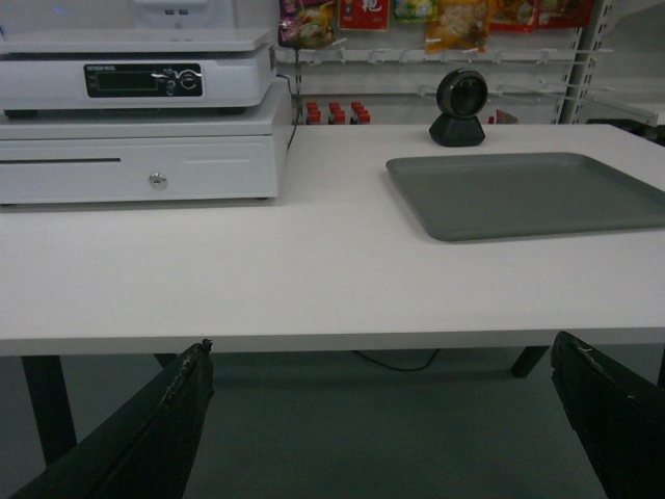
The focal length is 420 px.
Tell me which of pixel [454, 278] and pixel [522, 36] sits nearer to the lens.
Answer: pixel [454, 278]
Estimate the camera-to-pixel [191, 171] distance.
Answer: 0.535 meters
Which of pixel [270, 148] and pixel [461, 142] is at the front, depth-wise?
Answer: pixel [270, 148]
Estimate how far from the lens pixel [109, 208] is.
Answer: 0.561 meters
